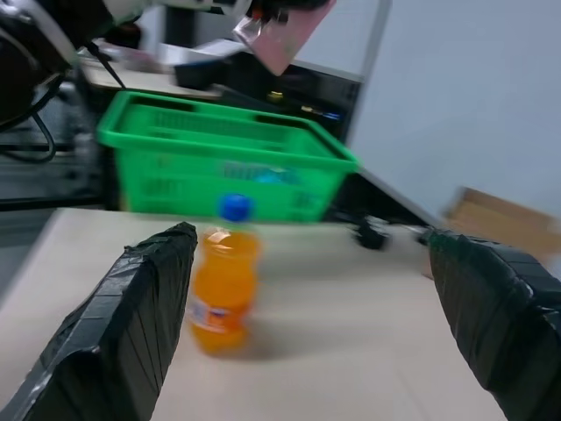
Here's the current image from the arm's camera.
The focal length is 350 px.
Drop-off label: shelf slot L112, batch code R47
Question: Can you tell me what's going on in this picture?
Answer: Between two black-wrapped gripper fingers, a bottle of orange drink with a blue cap stands on a pale table in front of a green plastic basket, with part of a dark robotic-looking arm and something pink above.

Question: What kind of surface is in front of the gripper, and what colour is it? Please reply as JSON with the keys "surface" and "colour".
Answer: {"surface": "table", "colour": "white"}

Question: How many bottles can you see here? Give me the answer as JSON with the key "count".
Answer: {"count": 1}

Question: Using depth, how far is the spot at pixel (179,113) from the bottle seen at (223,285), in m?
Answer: roughly 0.483 metres

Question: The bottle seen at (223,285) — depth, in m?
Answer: roughly 0.286 metres

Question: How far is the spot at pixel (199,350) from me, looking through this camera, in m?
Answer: roughly 0.319 metres

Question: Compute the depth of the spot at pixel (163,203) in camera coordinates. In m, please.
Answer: roughly 0.530 metres

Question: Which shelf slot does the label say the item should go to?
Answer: Shelf slot L112

